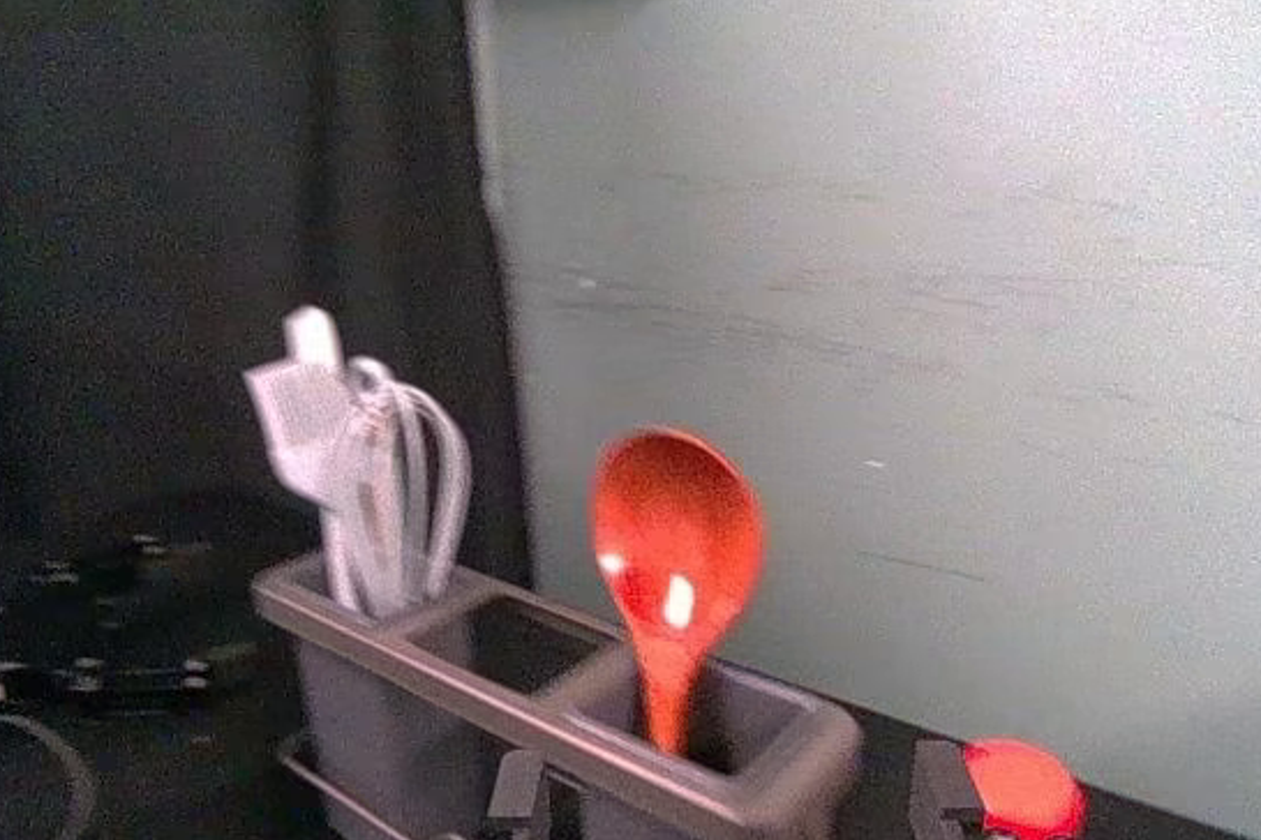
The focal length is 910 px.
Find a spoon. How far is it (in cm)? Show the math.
Pixel: (677, 513)
Endpoints: (610, 591), (751, 591)
Apparent size = 751 - 610 = 141 px
True size ≈ 4.6 cm
Distance from the camera = focal length × true size / apparent size = 910 × 4.6 / 141 = 29.7 cm
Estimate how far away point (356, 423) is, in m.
0.321
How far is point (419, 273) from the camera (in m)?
0.960
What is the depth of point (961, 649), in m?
0.836
